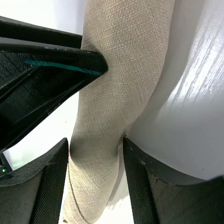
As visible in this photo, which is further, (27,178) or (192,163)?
(192,163)

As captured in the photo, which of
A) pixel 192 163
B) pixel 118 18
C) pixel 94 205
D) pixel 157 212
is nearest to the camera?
pixel 157 212

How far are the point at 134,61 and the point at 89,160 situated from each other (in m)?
0.077

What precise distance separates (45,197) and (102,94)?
0.208 ft

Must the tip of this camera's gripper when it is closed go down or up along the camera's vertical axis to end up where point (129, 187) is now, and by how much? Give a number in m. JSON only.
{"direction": "down", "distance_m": 0.027}

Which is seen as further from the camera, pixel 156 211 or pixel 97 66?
pixel 97 66

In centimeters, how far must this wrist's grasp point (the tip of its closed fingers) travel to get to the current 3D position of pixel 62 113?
8.2

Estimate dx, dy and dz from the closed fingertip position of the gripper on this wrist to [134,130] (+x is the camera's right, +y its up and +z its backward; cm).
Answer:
(3.0, 0.7, 0.6)

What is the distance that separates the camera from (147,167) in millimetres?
84

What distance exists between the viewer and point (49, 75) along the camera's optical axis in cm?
9.4

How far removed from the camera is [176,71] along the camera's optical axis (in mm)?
107

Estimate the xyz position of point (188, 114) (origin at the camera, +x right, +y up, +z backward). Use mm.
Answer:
(44, -1, -109)

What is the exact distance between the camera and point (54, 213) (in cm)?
9.0

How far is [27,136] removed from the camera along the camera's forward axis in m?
0.336

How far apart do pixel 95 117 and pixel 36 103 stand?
3.8 centimetres

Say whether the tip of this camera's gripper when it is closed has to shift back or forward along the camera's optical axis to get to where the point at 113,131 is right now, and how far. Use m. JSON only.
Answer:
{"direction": "back", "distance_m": 0.027}

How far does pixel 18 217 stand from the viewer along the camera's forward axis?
2.15 inches

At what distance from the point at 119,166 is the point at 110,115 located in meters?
0.070

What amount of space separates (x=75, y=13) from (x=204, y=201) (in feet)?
0.519

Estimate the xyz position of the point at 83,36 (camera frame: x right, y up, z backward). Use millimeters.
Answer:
(-17, 45, -106)

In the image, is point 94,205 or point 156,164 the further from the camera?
point 94,205

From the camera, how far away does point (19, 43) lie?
0.264ft

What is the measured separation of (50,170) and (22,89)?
44mm

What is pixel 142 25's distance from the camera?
0.294 feet

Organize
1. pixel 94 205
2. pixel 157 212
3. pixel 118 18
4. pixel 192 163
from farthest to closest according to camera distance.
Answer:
pixel 94 205
pixel 192 163
pixel 118 18
pixel 157 212

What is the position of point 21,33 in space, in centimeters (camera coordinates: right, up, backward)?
(-5.4, 4.7, -10.5)

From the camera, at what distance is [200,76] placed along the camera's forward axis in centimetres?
9.9
